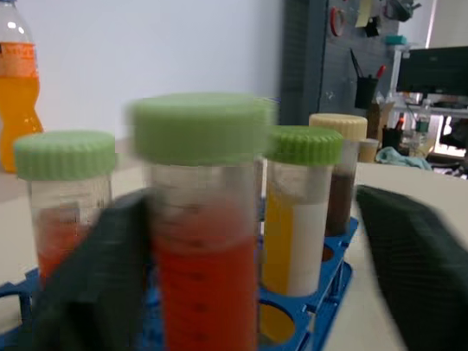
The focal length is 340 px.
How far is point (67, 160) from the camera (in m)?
0.11
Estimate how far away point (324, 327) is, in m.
0.20
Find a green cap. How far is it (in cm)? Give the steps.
Position in the image: (55, 156)
Opposite edges: (15, 155), (115, 155)
Apparent size = 115 - 15 = 100 px
Actual size ~ 3.3 cm
Distance = focal length * actual size / apparent size = 340 * 3.3 / 100 = 11.2 cm
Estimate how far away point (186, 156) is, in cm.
7.2
